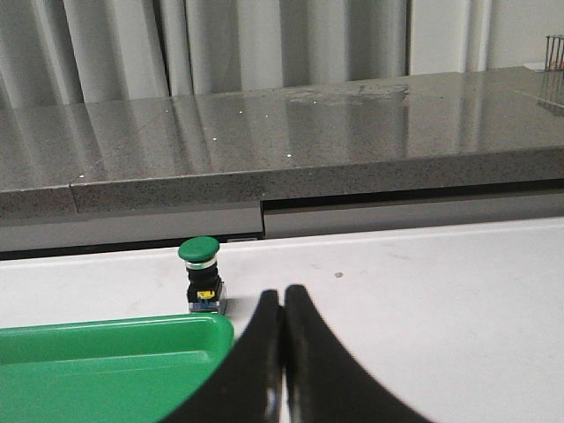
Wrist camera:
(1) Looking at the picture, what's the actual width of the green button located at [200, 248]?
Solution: 3.7 centimeters.
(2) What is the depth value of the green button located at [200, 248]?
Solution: 39.7 centimeters.
